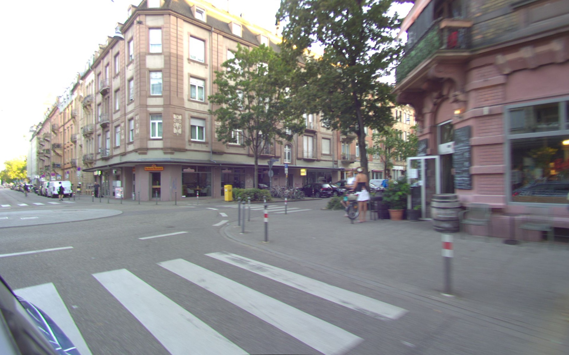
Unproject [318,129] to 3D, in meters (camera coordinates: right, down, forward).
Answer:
(4.96, -5.87, 37.83)

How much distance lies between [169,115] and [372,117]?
1628 cm

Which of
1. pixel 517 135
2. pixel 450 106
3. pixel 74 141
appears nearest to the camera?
pixel 517 135

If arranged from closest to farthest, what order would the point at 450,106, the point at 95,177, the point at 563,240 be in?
the point at 563,240 < the point at 450,106 < the point at 95,177

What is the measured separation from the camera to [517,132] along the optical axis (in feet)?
22.4

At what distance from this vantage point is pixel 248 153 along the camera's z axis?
3007 cm

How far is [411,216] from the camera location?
9.79 meters

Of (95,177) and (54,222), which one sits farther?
(95,177)

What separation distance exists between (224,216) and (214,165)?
12934mm

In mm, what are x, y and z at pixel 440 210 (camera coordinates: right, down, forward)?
(5054, 1040, 9326)

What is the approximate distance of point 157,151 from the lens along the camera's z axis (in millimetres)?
24460

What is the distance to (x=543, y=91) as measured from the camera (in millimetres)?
6497

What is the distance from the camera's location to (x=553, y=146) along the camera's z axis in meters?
9.51

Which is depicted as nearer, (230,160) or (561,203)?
(561,203)

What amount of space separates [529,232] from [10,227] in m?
14.7

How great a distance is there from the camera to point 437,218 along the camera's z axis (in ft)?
30.7

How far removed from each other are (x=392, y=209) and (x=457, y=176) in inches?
90.8

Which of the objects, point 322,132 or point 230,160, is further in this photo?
point 322,132

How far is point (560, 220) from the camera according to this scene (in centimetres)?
586

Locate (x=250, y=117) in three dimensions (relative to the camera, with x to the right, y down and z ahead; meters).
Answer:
(-2.15, -4.12, 21.41)

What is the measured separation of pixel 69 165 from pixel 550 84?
57672mm

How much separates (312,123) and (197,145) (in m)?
15.9

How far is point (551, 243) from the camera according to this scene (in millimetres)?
6111
